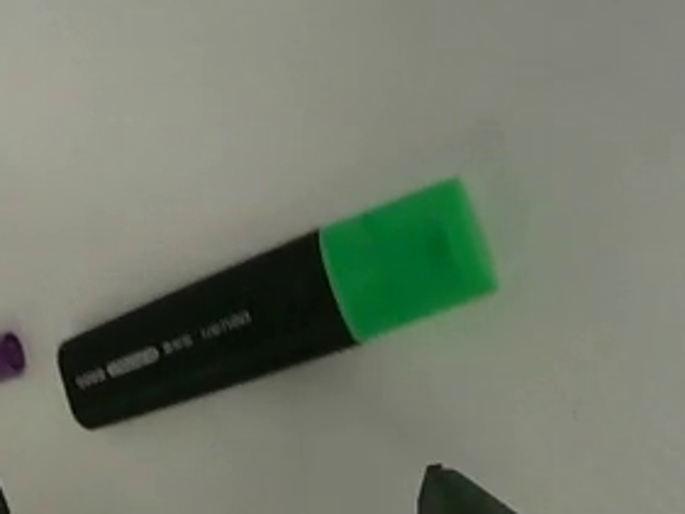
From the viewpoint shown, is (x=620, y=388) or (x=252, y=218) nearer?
(x=620, y=388)

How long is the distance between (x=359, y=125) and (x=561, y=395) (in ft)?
0.248

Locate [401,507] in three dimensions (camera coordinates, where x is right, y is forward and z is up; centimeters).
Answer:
(1.3, 21.3, -5.6)

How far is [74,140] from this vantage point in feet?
0.804

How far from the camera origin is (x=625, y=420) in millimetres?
204

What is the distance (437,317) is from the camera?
0.216 metres

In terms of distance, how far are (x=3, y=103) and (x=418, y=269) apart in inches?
4.83

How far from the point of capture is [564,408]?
20.7 centimetres

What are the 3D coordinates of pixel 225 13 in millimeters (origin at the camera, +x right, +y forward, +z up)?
(-29, 239, 58)

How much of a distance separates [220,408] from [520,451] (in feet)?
0.229

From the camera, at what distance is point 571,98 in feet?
0.707

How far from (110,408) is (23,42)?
3.96 inches

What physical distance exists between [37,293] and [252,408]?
6.5 cm

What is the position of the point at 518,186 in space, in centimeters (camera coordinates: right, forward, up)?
(3.7, 21.6, 1.5)

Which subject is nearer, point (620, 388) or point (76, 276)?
point (620, 388)

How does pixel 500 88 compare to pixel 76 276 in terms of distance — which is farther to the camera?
pixel 76 276

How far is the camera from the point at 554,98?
216 mm

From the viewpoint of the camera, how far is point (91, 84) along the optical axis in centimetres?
24.6

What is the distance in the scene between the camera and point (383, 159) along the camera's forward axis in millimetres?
224

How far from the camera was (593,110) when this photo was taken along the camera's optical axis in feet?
0.702

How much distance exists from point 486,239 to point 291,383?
0.055 m
